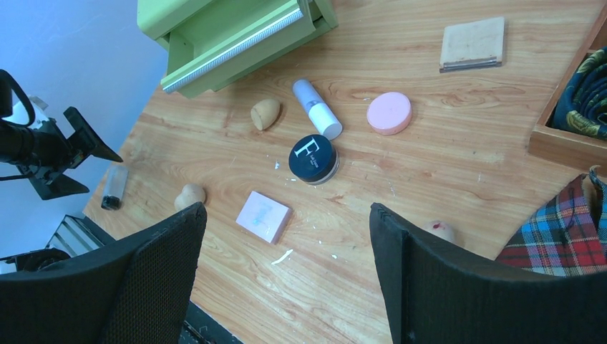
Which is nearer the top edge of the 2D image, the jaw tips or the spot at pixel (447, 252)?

the jaw tips

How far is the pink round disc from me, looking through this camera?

around 38.1 cm

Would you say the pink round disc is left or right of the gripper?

right

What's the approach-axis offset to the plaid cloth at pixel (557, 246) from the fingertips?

around 3.0 cm

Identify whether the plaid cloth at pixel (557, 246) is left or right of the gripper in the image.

right

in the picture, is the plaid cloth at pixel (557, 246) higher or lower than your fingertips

lower

